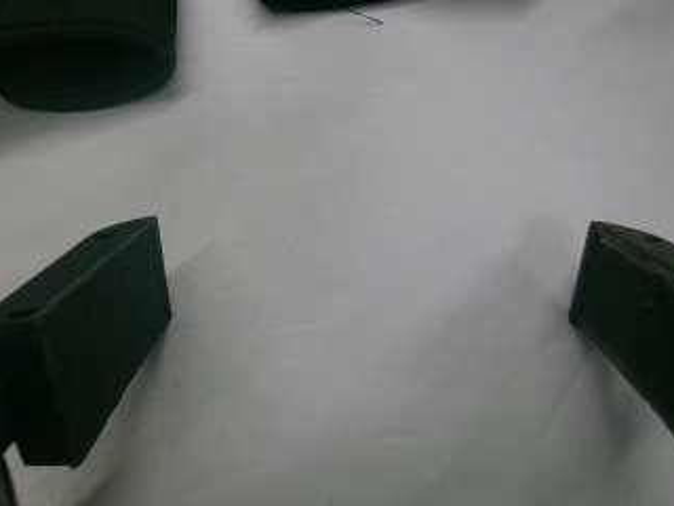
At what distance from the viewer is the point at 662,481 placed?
87mm

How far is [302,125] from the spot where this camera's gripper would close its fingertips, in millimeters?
36

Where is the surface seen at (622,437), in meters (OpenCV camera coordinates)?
(0.057, 0.037, 0.090)

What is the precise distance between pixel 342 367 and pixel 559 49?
0.377 feet

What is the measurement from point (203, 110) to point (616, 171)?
11.0 cm

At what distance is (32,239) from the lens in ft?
0.348

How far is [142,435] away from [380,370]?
0.049 metres

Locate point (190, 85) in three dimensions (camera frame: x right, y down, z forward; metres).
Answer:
(-0.041, -0.046, 0.127)

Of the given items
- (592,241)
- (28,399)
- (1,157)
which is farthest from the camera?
(1,157)

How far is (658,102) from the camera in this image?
0.128 m

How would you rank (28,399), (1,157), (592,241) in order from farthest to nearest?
(1,157) → (592,241) → (28,399)

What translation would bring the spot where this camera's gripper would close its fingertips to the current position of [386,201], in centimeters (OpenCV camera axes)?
(0.6, -0.8, 0.5)

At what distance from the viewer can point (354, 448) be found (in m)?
0.089

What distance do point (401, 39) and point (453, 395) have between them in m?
0.103

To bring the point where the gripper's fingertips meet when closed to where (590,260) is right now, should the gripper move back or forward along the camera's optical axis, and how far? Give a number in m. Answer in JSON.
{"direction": "back", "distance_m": 0.023}

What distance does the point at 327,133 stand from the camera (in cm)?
12.1

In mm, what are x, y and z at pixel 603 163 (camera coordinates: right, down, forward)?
(70, -24, 119)

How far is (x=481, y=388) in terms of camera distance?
0.094m

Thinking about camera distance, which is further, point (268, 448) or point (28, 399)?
point (268, 448)

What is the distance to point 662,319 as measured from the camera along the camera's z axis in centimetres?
6.9

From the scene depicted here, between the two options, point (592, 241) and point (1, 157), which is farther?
point (1, 157)

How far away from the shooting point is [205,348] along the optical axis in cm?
9.6

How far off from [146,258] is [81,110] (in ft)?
0.213

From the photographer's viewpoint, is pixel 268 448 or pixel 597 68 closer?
pixel 268 448

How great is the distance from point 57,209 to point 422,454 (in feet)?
0.326

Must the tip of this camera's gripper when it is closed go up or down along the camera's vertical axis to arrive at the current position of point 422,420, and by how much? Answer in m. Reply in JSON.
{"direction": "down", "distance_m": 0.038}

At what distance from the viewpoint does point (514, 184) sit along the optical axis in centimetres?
11.5
